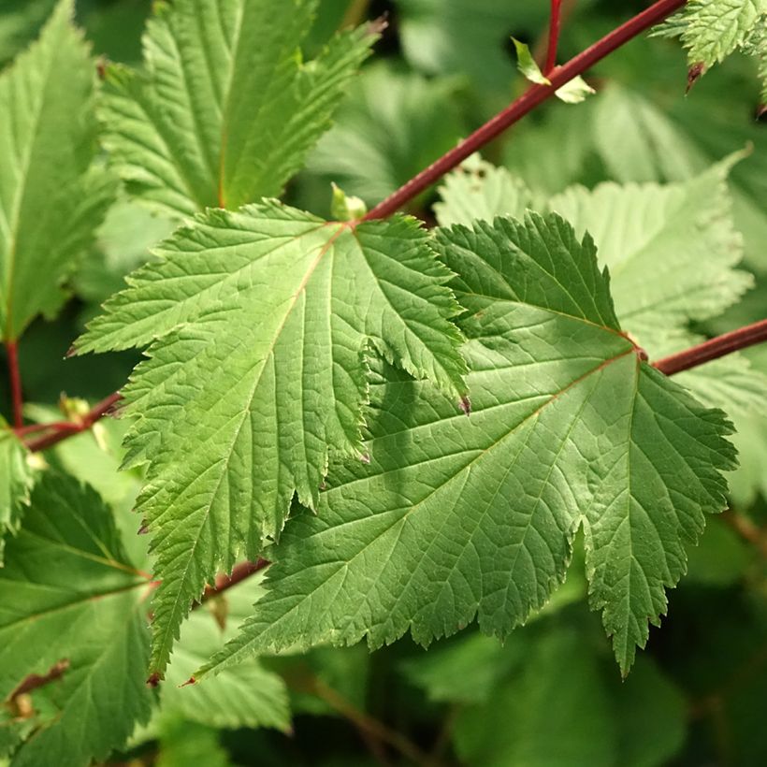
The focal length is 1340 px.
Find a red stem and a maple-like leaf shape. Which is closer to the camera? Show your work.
Red stem: pixel (73, 426), depth: about 25.9 cm
Maple-like leaf shape: pixel (504, 472), depth: about 21.0 cm
Depths: 21.0 < 25.9
Closer: maple-like leaf shape
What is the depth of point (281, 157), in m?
0.238
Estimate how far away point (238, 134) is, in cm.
24.1
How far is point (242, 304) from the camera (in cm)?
21.1
